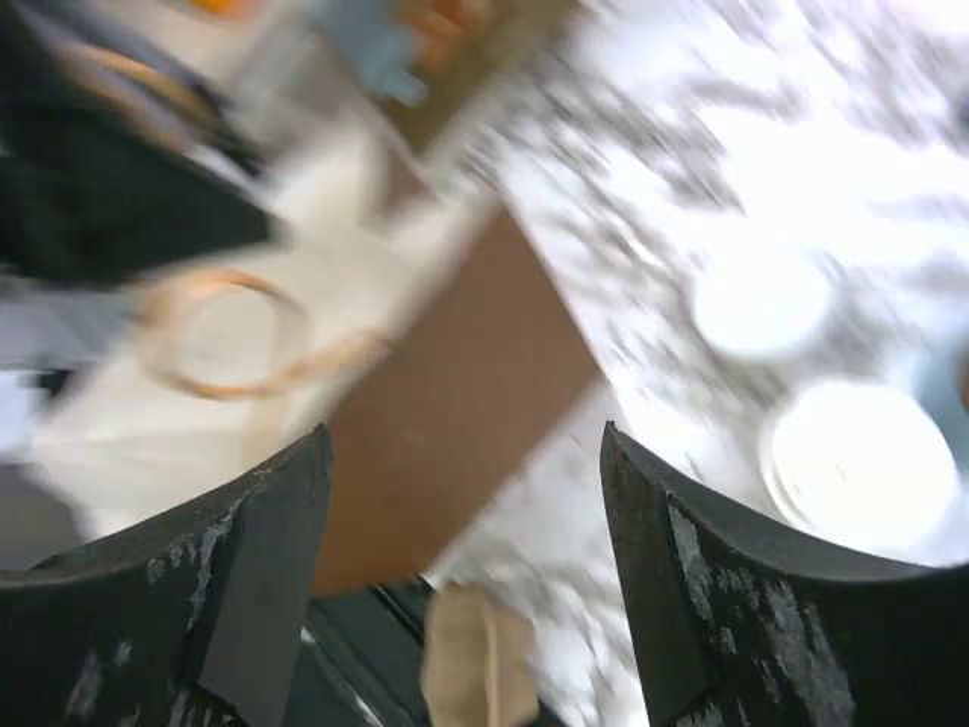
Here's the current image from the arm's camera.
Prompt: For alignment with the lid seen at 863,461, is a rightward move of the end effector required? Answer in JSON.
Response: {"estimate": true}

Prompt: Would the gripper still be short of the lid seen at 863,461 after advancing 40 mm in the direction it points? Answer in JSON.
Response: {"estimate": true}

